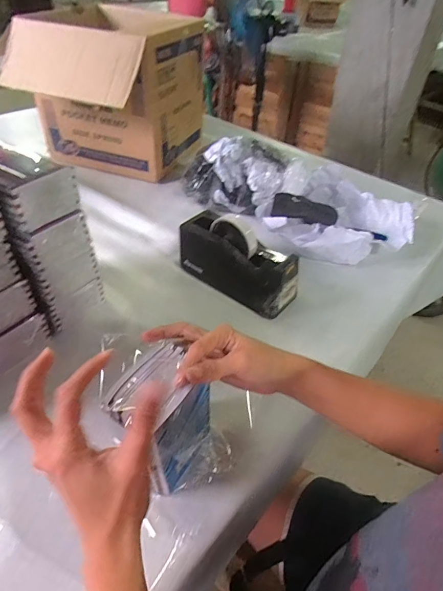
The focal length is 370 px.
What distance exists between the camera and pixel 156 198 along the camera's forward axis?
0.820 meters

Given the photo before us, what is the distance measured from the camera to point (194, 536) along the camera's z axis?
368 mm

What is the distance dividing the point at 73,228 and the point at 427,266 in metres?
0.660

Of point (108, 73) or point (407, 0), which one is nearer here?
point (108, 73)

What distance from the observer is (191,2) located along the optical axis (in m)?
2.137

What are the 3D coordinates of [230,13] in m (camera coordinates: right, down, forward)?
(0.045, -1.354, 1.792)

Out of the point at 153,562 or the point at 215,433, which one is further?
the point at 215,433

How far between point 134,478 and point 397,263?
63.8 cm

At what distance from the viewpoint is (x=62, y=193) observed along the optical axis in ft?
1.493

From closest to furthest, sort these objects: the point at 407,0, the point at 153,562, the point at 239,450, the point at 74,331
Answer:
the point at 153,562
the point at 239,450
the point at 74,331
the point at 407,0

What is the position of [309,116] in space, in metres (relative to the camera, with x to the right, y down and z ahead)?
(0.516, -1.046, 2.185)

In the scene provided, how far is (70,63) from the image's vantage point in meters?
0.704

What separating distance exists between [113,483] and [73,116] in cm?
82.0

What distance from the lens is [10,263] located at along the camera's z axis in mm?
446

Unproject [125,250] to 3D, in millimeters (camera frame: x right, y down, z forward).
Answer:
(-181, -84, 702)

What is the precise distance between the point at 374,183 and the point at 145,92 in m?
0.596

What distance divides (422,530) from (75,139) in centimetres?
92.5

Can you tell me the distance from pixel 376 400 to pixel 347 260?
35.9cm

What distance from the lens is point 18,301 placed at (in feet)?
1.557

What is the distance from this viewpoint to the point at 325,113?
2.135 meters

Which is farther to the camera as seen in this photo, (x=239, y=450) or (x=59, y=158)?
(x=59, y=158)

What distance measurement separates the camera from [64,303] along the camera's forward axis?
1.748 ft

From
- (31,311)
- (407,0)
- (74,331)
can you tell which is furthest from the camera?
(407,0)
